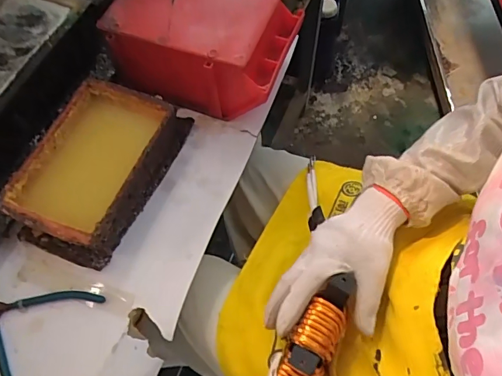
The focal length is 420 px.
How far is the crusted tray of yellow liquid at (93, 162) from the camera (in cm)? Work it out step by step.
Opposite edges: (140, 92), (39, 248)
Real span ≈ 23.3 cm
Apparent span = √((140 − 39)² + (248 − 92)²) = 186 px
Depth = focal length × real span ÷ apparent span = 420 × 23.3 ÷ 186 = 52.6 cm
